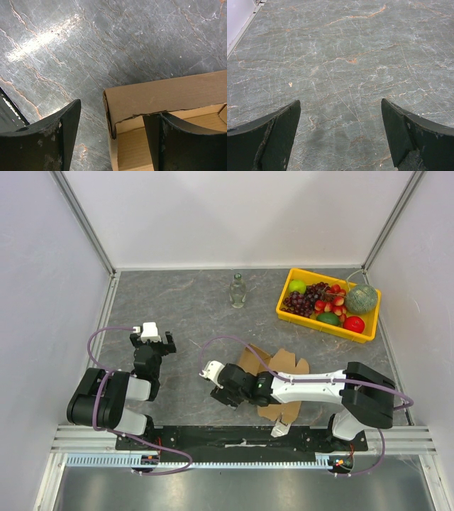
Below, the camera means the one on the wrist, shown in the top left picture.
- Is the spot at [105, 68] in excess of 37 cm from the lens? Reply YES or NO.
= NO
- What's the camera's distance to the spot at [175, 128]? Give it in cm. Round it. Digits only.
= 7
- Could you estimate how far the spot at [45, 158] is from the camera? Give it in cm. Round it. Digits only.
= 7
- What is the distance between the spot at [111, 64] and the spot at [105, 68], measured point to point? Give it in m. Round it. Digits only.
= 0.01
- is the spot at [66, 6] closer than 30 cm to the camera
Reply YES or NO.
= YES
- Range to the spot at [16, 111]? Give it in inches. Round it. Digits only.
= 7
